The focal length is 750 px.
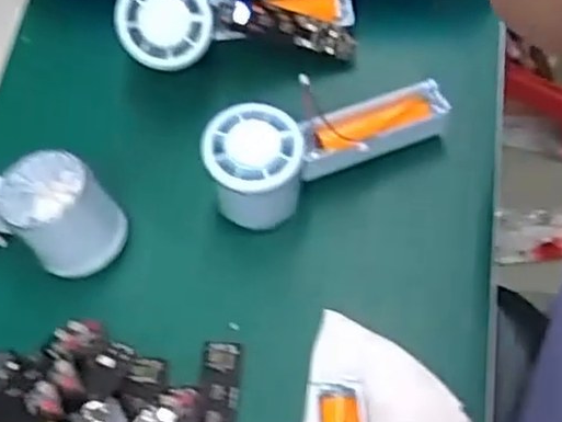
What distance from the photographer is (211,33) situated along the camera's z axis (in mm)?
480

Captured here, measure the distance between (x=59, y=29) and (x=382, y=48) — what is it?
9.04 inches

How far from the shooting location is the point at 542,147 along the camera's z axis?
1307 mm

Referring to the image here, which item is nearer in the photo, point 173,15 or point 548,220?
point 173,15

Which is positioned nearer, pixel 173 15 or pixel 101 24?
pixel 173 15

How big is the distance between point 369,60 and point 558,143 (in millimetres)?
887

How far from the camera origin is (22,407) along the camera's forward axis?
0.407m

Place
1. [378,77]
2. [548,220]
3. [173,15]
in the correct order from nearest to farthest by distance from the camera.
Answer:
[173,15] → [378,77] → [548,220]

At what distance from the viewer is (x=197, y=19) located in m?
0.473

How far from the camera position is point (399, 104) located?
466 millimetres

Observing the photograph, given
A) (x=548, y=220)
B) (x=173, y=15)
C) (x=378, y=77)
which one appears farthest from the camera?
(x=548, y=220)

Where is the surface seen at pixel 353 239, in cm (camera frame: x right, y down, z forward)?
(4.7, 1.8, 48.3)

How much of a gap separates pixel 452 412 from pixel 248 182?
168mm

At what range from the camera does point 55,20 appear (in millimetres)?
544

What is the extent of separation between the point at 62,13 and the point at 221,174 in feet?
0.685

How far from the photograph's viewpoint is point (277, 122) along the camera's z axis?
0.433 metres

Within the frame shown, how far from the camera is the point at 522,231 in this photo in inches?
47.06

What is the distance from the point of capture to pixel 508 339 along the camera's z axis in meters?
0.618

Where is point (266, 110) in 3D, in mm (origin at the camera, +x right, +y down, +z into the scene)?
(-8, -58, 436)

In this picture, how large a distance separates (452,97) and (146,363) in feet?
0.873

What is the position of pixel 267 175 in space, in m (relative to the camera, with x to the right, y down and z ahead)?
(-0.007, -0.019, 0.418)

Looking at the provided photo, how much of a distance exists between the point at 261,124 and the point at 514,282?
0.895 metres
